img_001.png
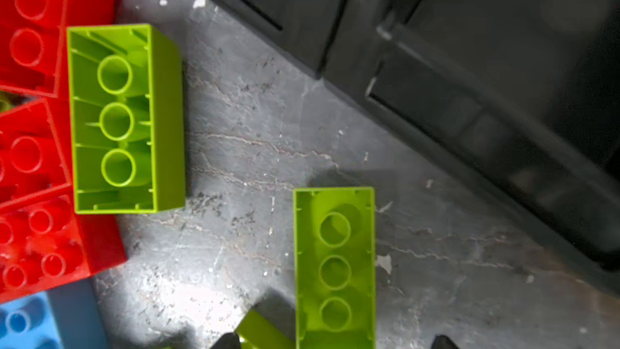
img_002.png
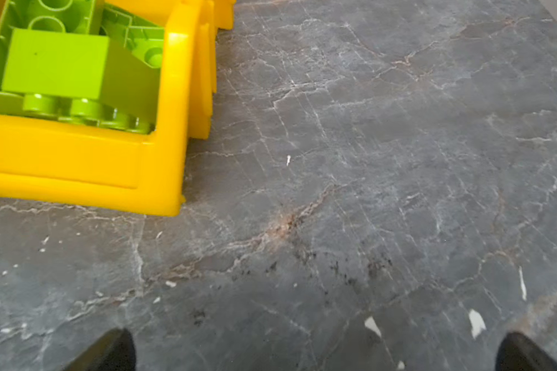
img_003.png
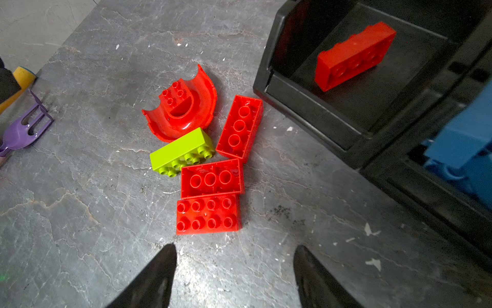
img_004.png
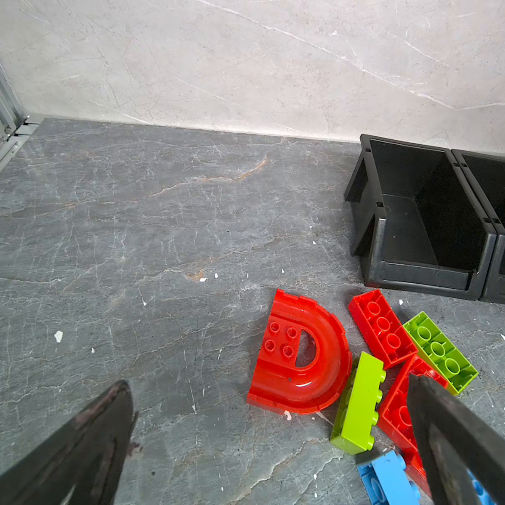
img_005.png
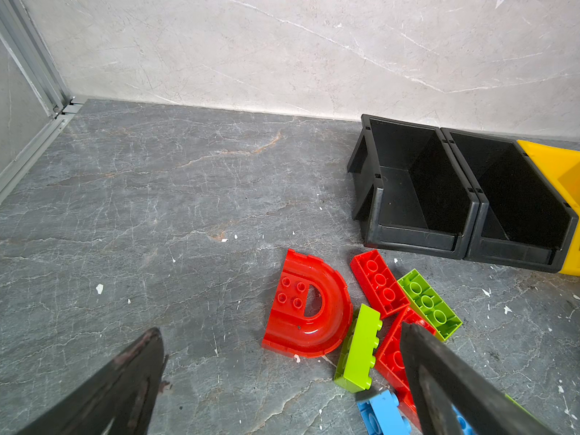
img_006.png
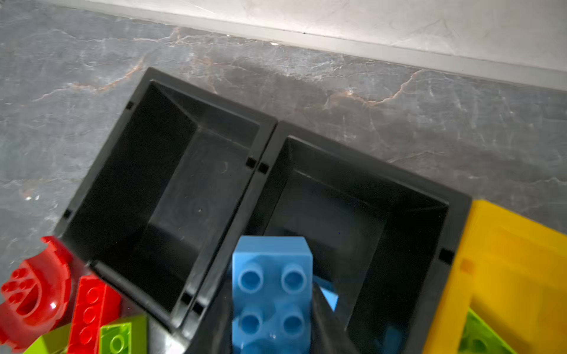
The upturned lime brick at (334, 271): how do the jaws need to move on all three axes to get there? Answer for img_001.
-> Right by 0.000 metres, up by 0.008 metres, forward by 0.025 metres
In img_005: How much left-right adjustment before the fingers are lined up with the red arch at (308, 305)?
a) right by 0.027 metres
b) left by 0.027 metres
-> a
